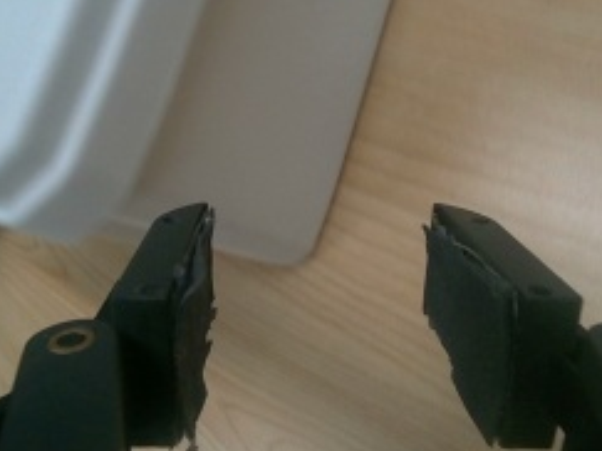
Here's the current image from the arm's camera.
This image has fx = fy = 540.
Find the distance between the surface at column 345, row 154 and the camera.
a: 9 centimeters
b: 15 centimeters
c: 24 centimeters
c
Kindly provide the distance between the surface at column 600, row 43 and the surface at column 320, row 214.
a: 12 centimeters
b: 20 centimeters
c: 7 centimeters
a
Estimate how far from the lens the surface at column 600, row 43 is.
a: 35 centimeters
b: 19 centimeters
b
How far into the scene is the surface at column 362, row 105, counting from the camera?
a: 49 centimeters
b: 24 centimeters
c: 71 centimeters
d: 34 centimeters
b
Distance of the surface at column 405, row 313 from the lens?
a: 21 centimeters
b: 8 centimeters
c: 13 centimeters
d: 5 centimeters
a
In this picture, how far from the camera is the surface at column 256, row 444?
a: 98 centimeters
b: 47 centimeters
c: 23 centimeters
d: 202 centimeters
c
